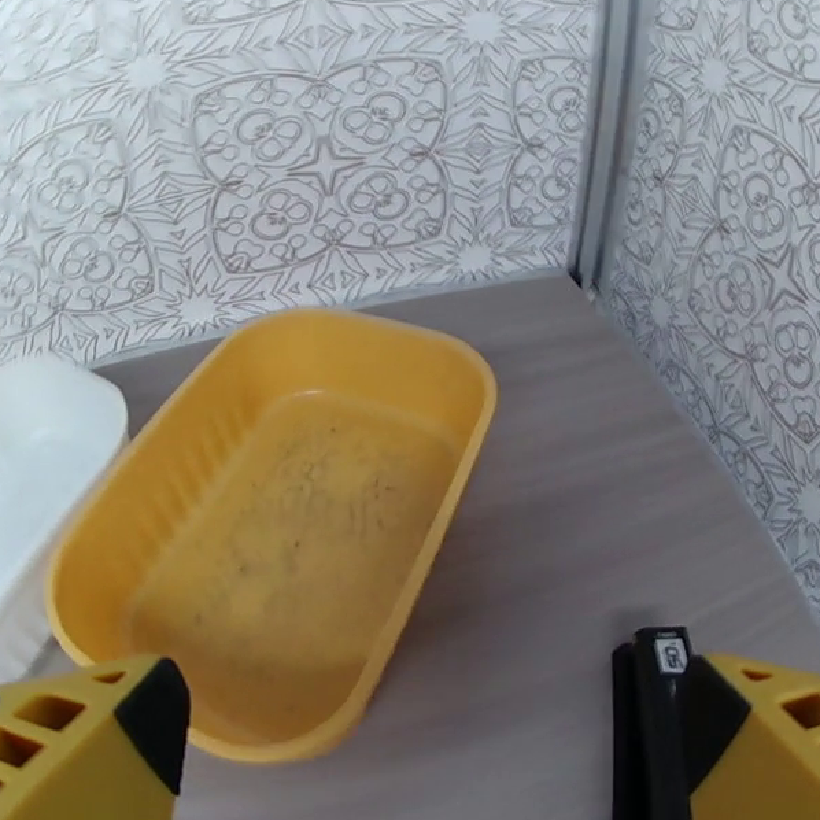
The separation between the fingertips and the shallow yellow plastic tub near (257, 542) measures 23.4 centimetres.
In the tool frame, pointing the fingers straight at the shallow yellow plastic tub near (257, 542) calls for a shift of 10.2 centimetres to the left and 11.4 centimetres down.
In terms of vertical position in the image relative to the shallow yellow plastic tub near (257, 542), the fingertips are further down.
